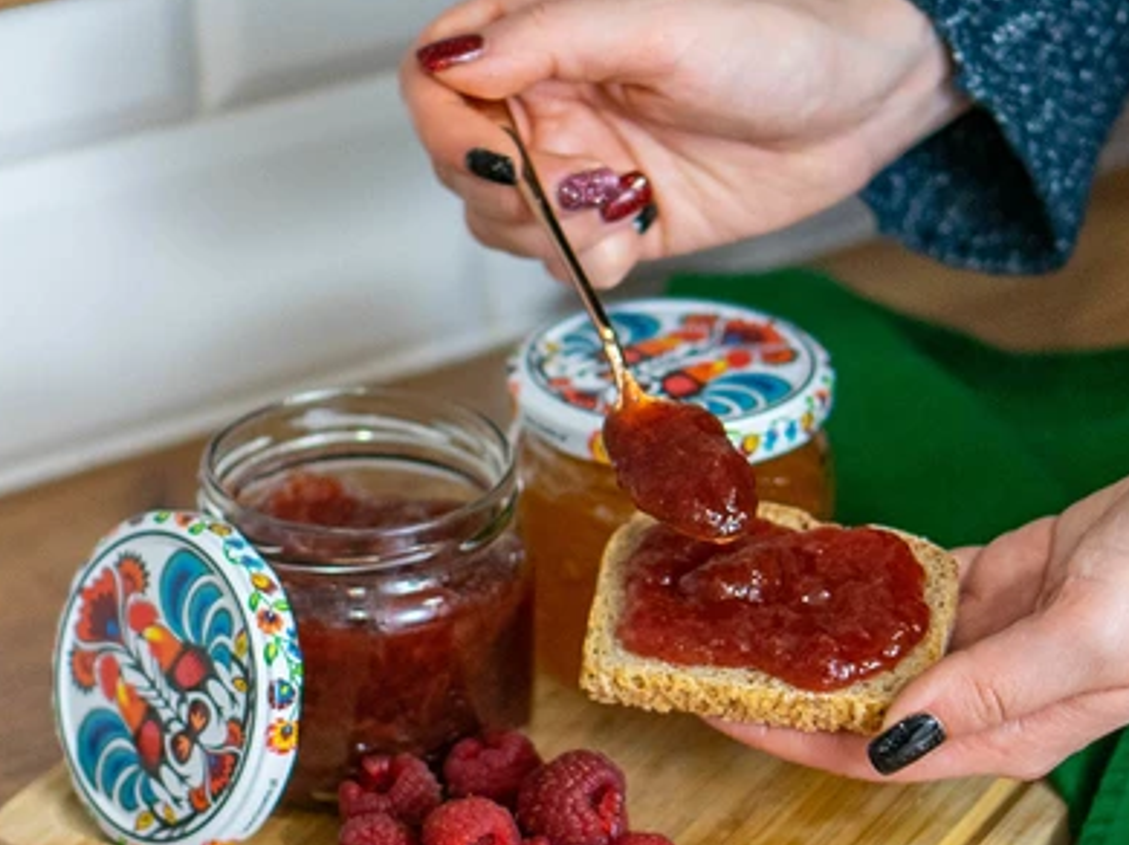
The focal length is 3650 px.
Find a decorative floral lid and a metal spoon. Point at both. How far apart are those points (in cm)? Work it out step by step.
Decorative floral lid: pixel (178, 687), depth ≈ 86.8 cm
Metal spoon: pixel (647, 426), depth ≈ 89.8 cm
Offset in the image plane ≈ 12.8 cm
Depth offset = 89.8 - 86.8 = 3.0 cm
Straight-line distance = sqrt(offset in the image plane^2 + depth offset^2) = sqrt(12.8^2 + 3.0^2) = 13.1 cm
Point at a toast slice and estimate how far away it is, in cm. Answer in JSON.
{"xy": [754, 684], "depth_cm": 87.0}
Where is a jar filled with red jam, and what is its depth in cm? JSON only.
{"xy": [386, 571], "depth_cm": 88.4}
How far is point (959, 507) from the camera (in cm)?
100.4
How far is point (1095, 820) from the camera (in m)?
0.891
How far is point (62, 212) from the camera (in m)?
1.046
